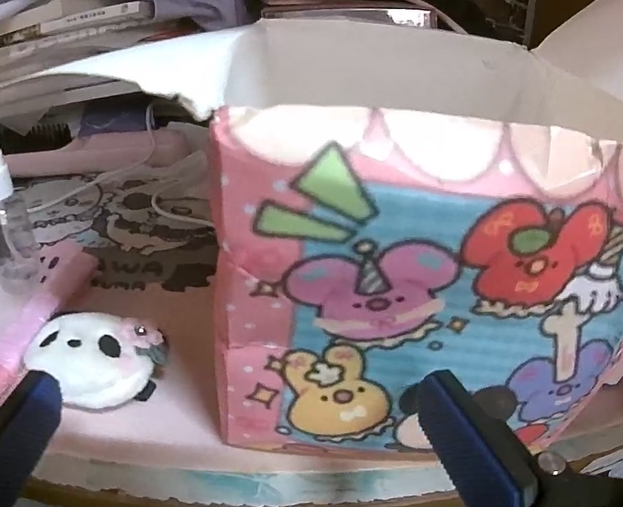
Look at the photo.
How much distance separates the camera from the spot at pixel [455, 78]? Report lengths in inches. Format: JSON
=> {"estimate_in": 8.1}
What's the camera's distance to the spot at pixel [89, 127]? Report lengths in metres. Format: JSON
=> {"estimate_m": 0.346}
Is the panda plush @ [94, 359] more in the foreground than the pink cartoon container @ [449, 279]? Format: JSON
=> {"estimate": false}
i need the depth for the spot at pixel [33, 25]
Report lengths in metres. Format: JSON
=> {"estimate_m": 0.338}
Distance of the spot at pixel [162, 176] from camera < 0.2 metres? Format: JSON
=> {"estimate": false}
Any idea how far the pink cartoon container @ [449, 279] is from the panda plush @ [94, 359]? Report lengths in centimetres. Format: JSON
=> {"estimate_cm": 13.4}
